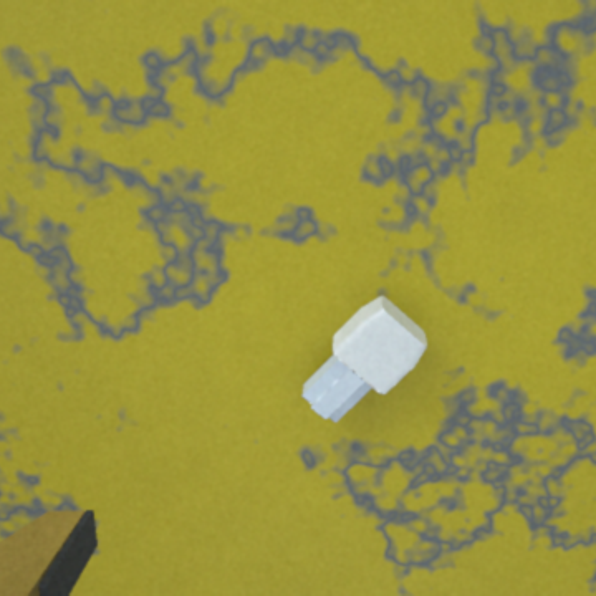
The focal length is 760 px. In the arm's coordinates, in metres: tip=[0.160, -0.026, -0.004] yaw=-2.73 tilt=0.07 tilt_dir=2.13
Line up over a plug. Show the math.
Plug: at (365, 358)
Where the gripper would land: (366, 382)
Gap right in the image ≈ 0.000 m
Gap up in the image ≈ 0.008 m
Image right, in the arm's axes = (cos(yaw), sin(yaw)) = (cos(-2.73), sin(-2.73)) = (-0.916, -0.400)
Image up, in the arm's axes = (-sin(yaw), cos(yaw)) = (0.400, -0.916)
Move = gap right × image right + gap up × image up = 0.000 × (-0.916, -0.400) + 0.008 × (0.400, -0.916) = (0.003, -0.007) m
Target = tip + move = (0.160, -0.026) + (0.003, -0.007) = (0.163, -0.033) m
Length of the move = √(0.003² + (-0.007)²) = 0.008 m
Lined up before the move (within 0.02 m)? 0.008 < 0.02, so yes
